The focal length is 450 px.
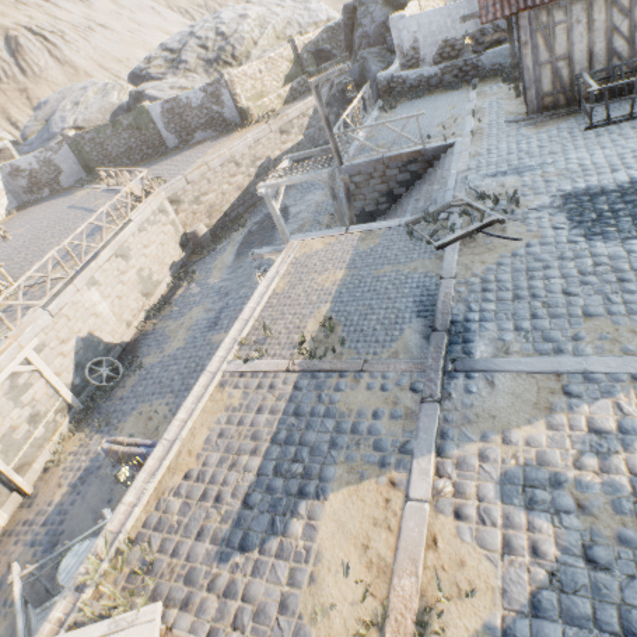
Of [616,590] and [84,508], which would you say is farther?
[84,508]

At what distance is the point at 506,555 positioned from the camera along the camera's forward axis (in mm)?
4901

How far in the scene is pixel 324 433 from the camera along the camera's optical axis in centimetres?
682

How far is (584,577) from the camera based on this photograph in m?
4.55

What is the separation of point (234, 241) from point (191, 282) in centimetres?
323

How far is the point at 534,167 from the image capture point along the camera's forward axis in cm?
1063

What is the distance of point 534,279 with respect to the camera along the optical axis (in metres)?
7.74

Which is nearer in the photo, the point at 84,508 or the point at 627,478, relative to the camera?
the point at 627,478

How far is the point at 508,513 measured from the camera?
518 cm

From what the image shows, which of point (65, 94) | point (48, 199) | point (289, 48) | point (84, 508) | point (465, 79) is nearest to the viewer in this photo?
point (84, 508)

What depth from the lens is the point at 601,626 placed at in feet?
14.0

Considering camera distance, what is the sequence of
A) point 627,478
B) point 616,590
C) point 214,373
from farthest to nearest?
point 214,373
point 627,478
point 616,590

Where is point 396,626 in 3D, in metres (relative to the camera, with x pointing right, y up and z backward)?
(0.75, -2.93, -4.72)

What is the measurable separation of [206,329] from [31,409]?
5.77m

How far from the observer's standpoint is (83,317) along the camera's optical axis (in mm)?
15686

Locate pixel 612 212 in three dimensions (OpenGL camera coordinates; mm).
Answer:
(5510, 2038, -8374)

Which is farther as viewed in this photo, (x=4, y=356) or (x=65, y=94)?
(x=65, y=94)

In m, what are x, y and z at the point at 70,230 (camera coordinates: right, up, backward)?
(-12.03, 4.34, -21.05)

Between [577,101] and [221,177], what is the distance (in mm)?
16472

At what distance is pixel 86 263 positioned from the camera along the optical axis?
1639cm

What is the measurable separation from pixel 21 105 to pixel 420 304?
56.2 m

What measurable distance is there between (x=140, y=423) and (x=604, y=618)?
40.0 feet

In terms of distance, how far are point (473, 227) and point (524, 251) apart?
1.21 metres
